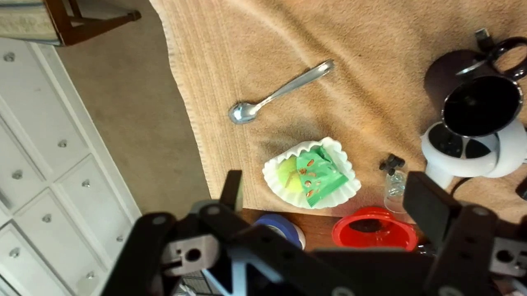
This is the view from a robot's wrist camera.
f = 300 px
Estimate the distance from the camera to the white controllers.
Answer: 39.0 centimetres from the camera.
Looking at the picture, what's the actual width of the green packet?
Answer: Roughly 6.6 centimetres.
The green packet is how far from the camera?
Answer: It's roughly 50.6 centimetres from the lens.
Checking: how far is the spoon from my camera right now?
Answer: Maybe 48.2 centimetres.
